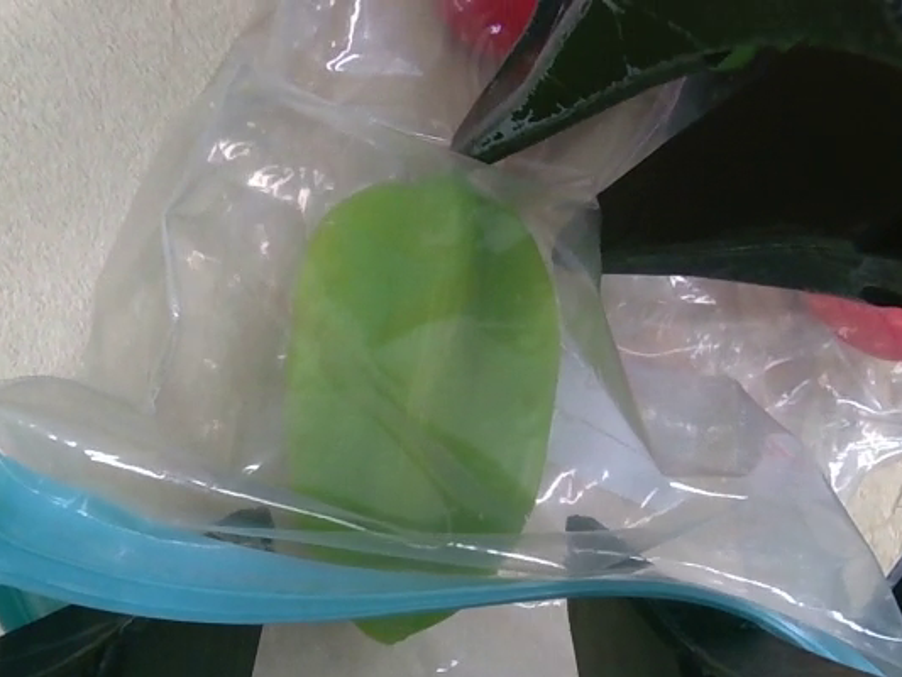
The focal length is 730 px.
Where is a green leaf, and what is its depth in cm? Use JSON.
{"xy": [425, 346], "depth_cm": 14.2}
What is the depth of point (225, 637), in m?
0.118
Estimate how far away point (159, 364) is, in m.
0.161
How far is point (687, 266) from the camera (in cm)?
13.8
